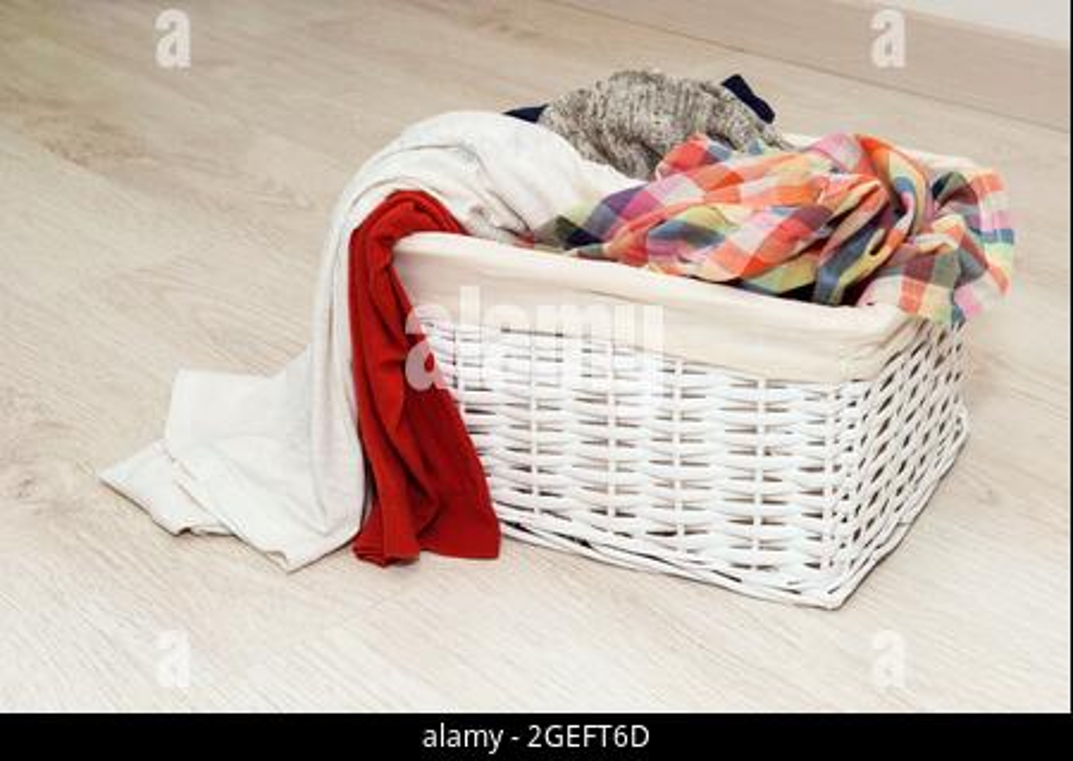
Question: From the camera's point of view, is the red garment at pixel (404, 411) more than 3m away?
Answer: no

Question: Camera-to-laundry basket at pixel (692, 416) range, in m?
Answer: ~1.8m

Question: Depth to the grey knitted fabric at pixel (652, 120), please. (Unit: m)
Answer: ~2.0m

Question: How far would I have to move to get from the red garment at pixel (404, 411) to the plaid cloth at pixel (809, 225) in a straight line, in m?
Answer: ~0.4m

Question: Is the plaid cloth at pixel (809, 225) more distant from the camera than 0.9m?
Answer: yes

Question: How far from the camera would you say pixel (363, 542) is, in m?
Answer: ~1.9m

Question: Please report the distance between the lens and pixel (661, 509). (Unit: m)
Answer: ~1.9m

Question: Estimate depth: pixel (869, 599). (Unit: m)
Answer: ~1.9m

